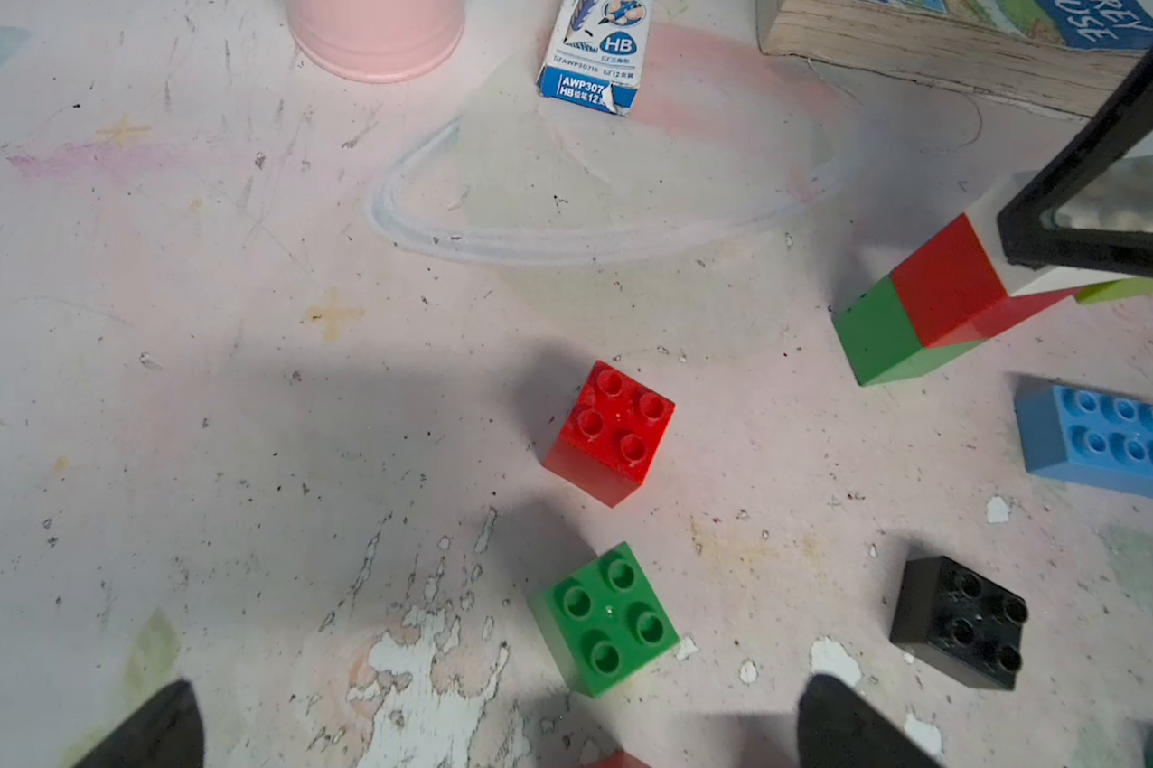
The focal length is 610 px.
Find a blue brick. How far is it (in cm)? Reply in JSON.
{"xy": [1100, 441], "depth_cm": 24.2}
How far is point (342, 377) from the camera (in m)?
0.253
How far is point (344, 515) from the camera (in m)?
0.232
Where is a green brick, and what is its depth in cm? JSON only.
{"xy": [605, 625], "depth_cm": 18.7}
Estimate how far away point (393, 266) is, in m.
0.274
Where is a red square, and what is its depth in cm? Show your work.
Location: (618, 418)
Opposite edges: (568, 413), (652, 459)
Size in pixels = sqrt((652 - 568)^2 + (459 - 413)^2) = 96 px
Physical size: about 3.1 cm
Depth = focal length * physical size / size in pixels = 610 * 3.1 / 96 = 19.7 cm
